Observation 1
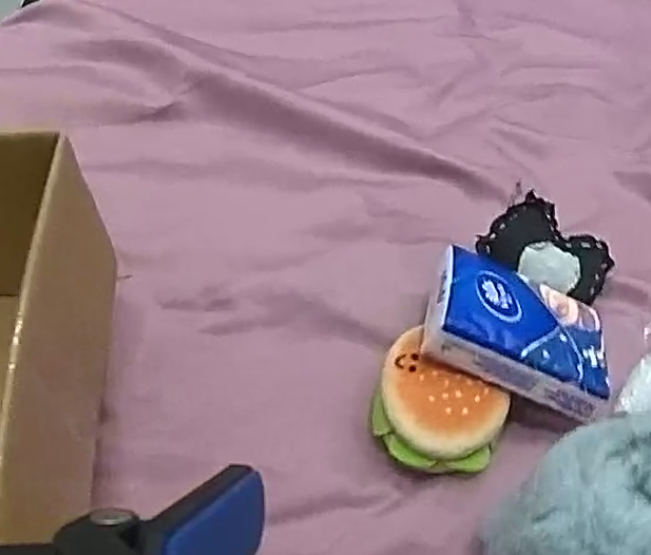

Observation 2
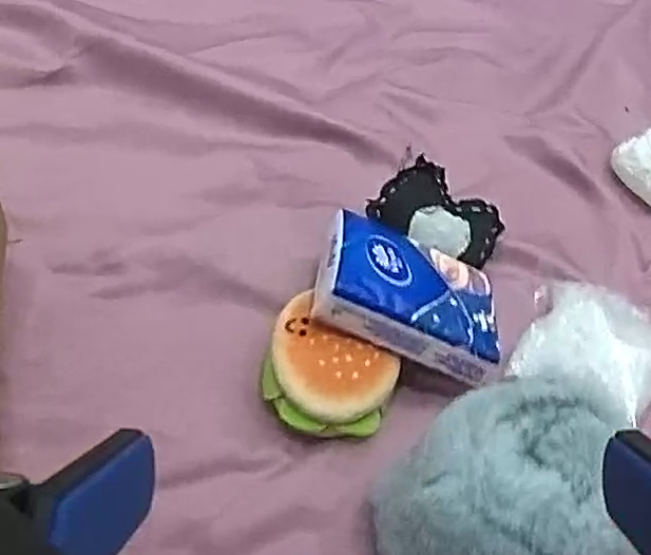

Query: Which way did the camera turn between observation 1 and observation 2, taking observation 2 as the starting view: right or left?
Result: Left.
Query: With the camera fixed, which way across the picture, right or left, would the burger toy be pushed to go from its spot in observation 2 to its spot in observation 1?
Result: Right.
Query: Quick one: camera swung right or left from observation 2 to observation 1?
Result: Left.
